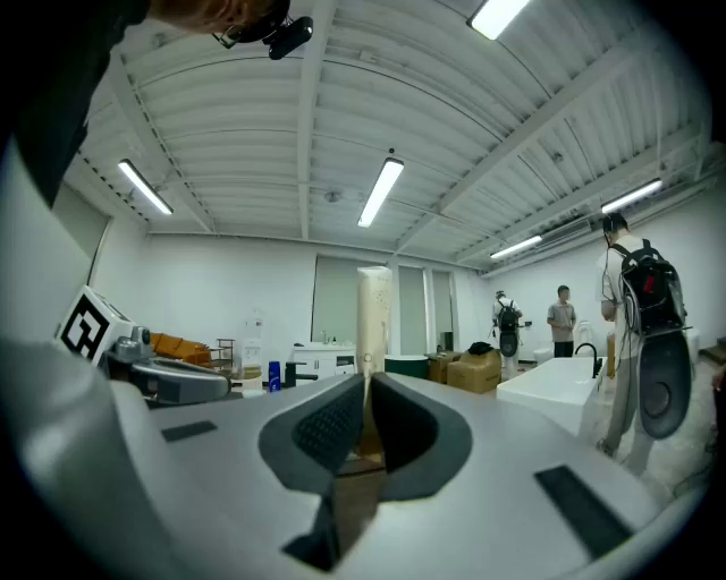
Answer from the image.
| farther from viewpoint the spot at pixel (498, 249) vs the spot at pixel (262, 366) | the spot at pixel (498, 249) |
| farther from viewpoint the spot at pixel (433, 317) vs the spot at pixel (439, 368) | the spot at pixel (433, 317) |
| farther from viewpoint the spot at pixel (474, 318) vs the spot at pixel (309, 247) | the spot at pixel (474, 318) |
| the spot at pixel (418, 309) depth value | 3.94 m |
| distance from the spot at pixel (439, 368) to the spot at pixel (309, 247) | 3.53 m |
| distance the spot at pixel (474, 318) to the spot at pixel (262, 366) | 5.13 m |
